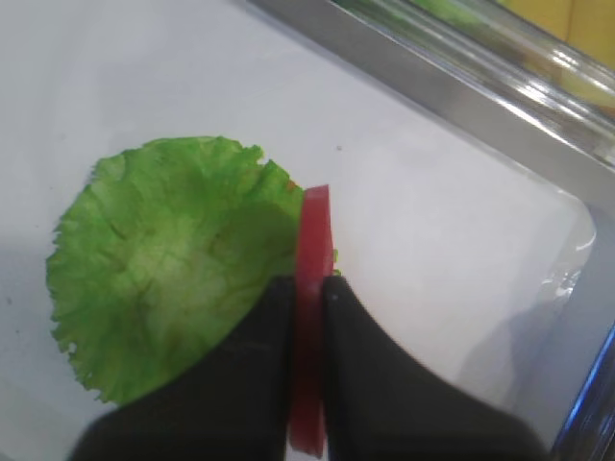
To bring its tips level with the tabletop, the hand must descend 0.092 m.
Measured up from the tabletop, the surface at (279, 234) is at 0.021 m.
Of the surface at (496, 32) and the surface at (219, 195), the surface at (496, 32) is higher.
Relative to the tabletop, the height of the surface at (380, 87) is 0.000 m.
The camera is 0.216 m above the tabletop.
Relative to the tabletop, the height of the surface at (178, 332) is 0.019 m.
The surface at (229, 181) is 0.022 m above the tabletop.
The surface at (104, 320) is 0.019 m above the tabletop.
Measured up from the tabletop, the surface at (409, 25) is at 0.029 m.
